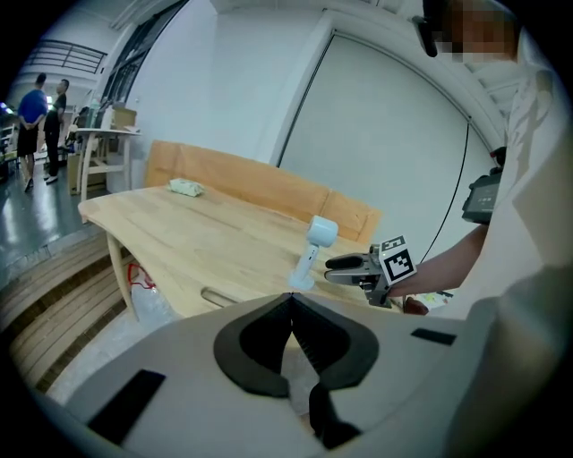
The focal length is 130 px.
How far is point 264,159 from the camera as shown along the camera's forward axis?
0.854 meters

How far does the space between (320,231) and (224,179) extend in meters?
0.867

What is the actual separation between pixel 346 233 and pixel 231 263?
812 millimetres

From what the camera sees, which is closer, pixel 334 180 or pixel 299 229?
pixel 299 229

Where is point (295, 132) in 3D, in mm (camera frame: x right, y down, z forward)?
(52, -765, 960)

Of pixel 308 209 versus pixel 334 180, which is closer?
pixel 308 209

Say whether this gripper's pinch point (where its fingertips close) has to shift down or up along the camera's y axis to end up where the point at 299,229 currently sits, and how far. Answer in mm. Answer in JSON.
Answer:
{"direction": "up", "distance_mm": 42}

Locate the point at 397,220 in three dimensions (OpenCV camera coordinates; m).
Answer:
(0.987, -0.062, 1.037)

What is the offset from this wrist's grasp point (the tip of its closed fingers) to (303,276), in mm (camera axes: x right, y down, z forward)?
(30, 69, 210)

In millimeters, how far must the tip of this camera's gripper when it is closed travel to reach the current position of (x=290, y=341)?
165

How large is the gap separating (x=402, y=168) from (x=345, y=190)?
56.8 cm

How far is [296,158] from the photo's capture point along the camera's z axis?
1025 millimetres

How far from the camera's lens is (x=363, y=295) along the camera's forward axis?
0.365 meters

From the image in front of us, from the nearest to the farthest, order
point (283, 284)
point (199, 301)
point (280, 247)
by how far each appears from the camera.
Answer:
point (199, 301) < point (283, 284) < point (280, 247)

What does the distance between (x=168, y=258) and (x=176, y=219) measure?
0.208 metres

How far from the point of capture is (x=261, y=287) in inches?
11.06

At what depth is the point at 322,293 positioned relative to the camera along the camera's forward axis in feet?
1.066

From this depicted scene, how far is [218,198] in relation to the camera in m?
0.748

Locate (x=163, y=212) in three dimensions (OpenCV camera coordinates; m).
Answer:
(-0.447, -0.053, 0.380)

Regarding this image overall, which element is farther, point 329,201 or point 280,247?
point 329,201

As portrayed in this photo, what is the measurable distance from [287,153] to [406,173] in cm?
104.0

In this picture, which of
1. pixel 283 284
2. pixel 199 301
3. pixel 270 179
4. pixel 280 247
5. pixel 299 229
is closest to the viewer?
pixel 199 301

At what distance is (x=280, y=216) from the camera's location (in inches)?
32.45

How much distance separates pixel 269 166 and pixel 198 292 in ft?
2.646

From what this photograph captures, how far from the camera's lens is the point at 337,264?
1.107ft

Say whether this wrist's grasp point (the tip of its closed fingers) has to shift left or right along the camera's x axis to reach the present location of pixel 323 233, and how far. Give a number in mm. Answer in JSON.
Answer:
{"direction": "right", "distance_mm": 63}

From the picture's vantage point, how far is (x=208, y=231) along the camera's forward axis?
0.399 m
